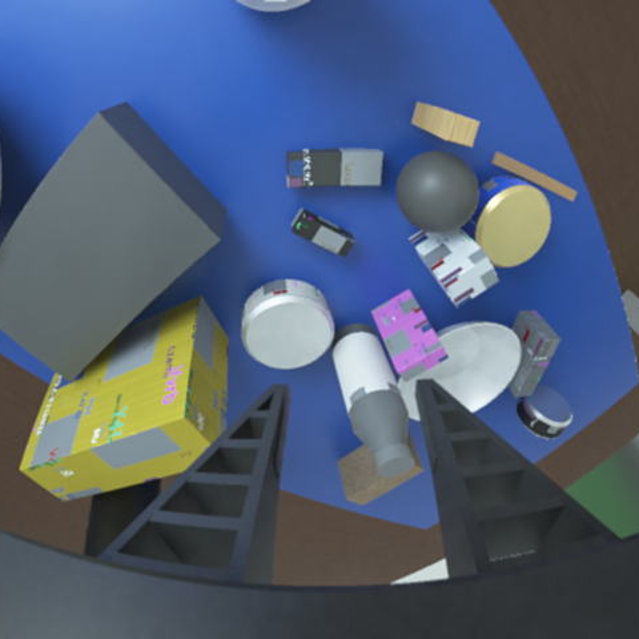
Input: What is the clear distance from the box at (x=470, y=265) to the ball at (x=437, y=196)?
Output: About 1 centimeter.
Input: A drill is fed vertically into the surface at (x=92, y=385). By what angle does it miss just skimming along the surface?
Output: About 0°.
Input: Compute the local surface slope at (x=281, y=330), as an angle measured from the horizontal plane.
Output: About 0°.
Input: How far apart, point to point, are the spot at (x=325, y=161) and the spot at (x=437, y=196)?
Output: About 9 centimeters.
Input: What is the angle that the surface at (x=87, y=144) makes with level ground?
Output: About 0°.
